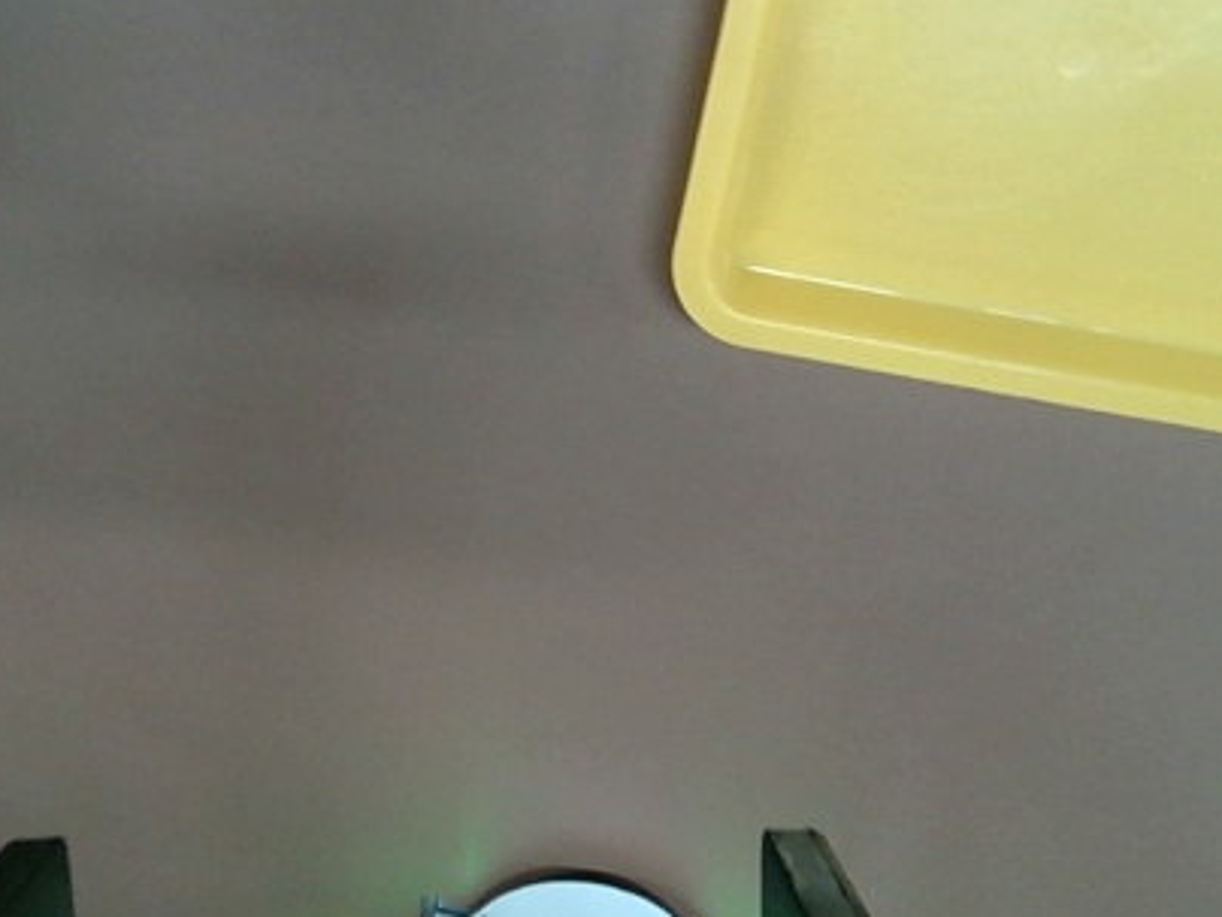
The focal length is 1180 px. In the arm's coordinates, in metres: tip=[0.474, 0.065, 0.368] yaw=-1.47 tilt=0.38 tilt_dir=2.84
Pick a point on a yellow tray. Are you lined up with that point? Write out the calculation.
Yellow tray: pixel (972, 319)
Spot straight below the gripper: (593, 180)
Error right in the image ≈ 0.160 m
Error up in the image ≈ -0.054 m
Image right, in the arm's axes = (cos(yaw), sin(yaw)) = (cos(-1.47), sin(-1.47)) = (0.101, -0.995)
Image up, in the arm's axes = (-sin(yaw), cos(yaw)) = (0.995, 0.101)
Move = error right * image right + error up * image up = 0.160 * (0.101, -0.995) + (-0.054) * (0.995, 0.101) = (-0.038, -0.165) m
Target = tip + move = (0.474, 0.065) + (-0.038, -0.165) = (0.436, -0.100) m
Length of the move = sqrt((-0.038)^2 + (-0.165)^2) = 0.169 m
Lined up (within 0.02 m)? 0.169 >= 0.02, so no
